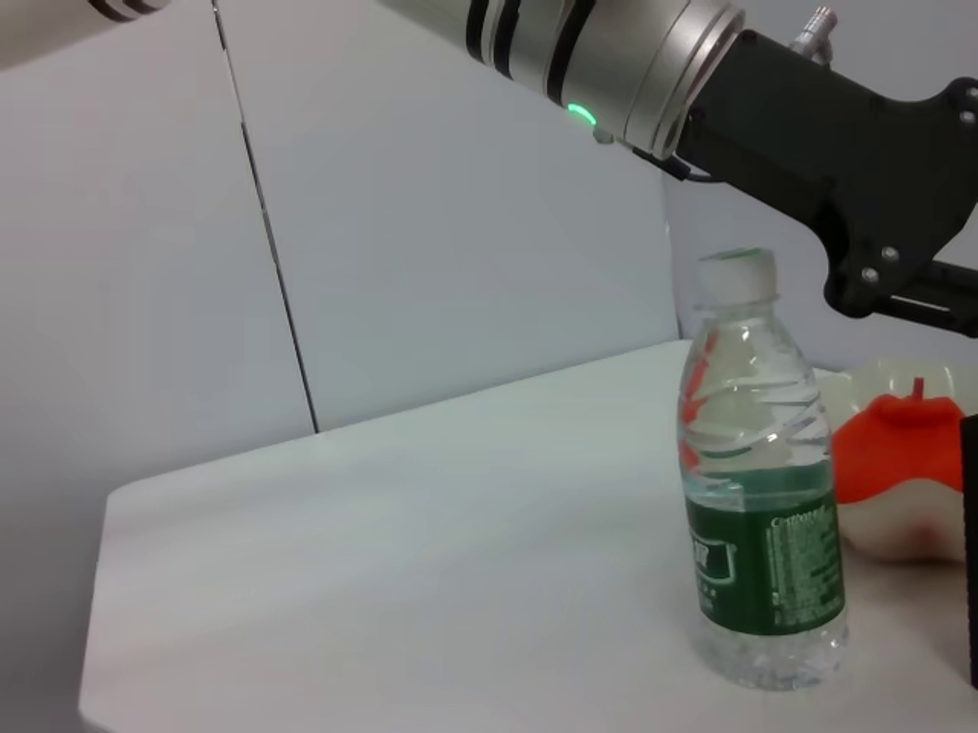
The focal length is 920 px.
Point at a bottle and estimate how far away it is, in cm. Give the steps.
Location: (763, 533)
Edges: (739, 252), (775, 689)
Size in pixels = sqrt((775 - 739)^2 + (689 - 252)^2) = 438 px
Actual size ≈ 18.1 cm
Depth = focal length * actual size / size in pixels = 920 * 18.1 / 438 = 38.0 cm
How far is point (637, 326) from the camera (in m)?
0.99
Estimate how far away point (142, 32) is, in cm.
79.1
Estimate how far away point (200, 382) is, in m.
0.86
